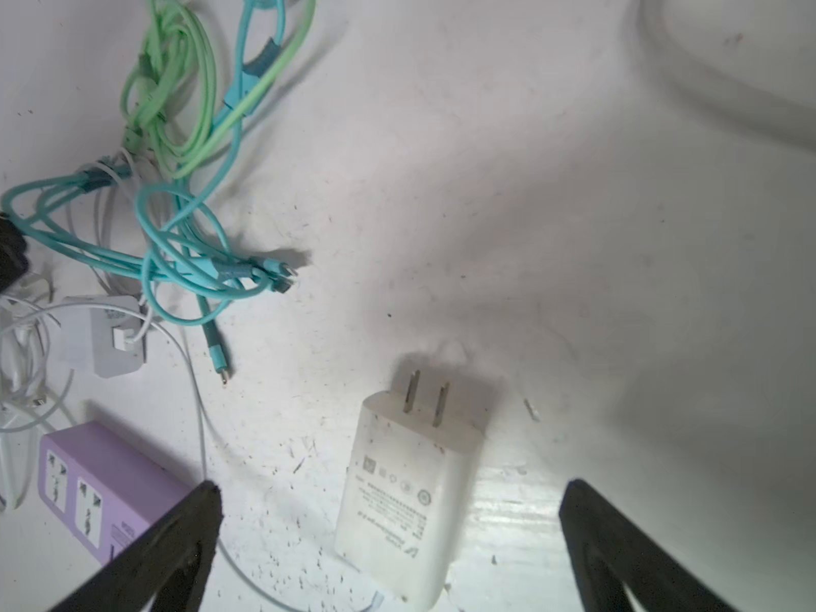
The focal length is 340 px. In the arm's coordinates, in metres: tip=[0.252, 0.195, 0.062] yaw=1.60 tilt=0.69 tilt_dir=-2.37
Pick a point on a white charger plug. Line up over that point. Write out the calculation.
White charger plug: at (414, 477)
Going straight down, the gripper lands at: (430, 456)
Error right in the image ~ -0.005 m
Error up in the image ~ -0.008 m
Image right, in the arm's axes = (cos(yaw), sin(yaw)) = (cos(1.60), sin(1.60)) = (-0.029, 1.000)
Image up, in the arm's axes = (-sin(yaw), cos(yaw)) = (-1.000, -0.029)
Move = error right * image right + error up * image up = -0.005 * (-0.029, 1.000) + (-0.008) * (-1.000, -0.029) = (0.008, -0.005) m
New position = tip + move = (0.252, 0.195) + (0.008, -0.005) = (0.260, 0.190) m
Distance to move = sqrt(0.008**2 + (-0.005)**2) = 0.009 m
Lined up before the move (within 0.02 m)? 0.009 < 0.02, so yes
